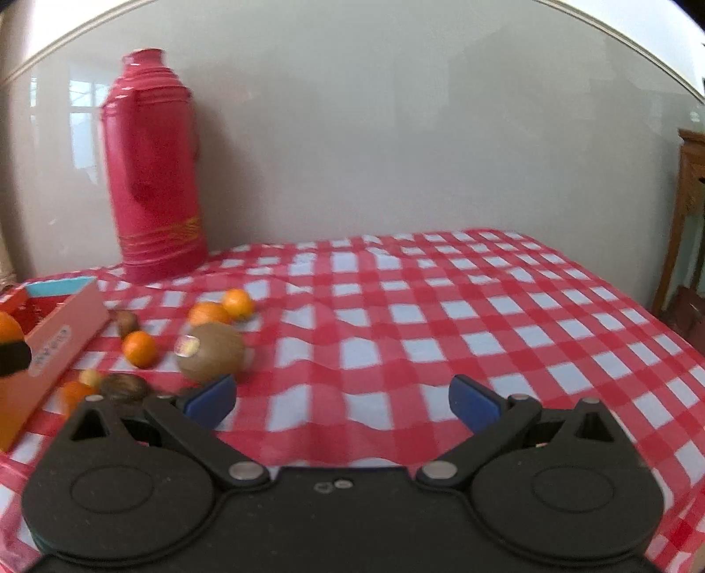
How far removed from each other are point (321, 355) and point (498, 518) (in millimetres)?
227

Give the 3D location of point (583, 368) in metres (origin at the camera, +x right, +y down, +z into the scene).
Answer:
(0.198, 0.058, 0.214)

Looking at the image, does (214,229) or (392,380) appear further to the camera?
(214,229)

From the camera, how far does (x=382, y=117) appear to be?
1.595ft

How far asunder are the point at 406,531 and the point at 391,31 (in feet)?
2.038

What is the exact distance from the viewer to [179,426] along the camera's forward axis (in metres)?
0.069

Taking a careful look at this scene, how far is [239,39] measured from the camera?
40.4 cm

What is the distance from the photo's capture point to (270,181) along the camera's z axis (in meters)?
0.521

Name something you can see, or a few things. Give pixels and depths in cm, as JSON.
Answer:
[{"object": "kiwi", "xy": [212, 357], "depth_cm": 21.5}, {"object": "worktop", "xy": [441, 309], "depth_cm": 32.2}]

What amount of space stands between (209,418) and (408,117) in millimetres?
542

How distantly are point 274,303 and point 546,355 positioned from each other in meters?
0.271

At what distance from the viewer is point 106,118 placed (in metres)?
0.319

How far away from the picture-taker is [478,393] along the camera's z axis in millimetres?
104

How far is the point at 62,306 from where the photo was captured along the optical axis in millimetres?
241

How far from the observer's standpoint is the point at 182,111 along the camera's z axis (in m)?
0.371

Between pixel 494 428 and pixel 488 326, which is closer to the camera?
pixel 494 428

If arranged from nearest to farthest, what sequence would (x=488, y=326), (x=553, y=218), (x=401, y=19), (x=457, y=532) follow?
1. (x=457, y=532)
2. (x=488, y=326)
3. (x=401, y=19)
4. (x=553, y=218)

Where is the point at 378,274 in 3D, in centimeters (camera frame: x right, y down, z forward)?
(4.2, -3.0, 40.2)
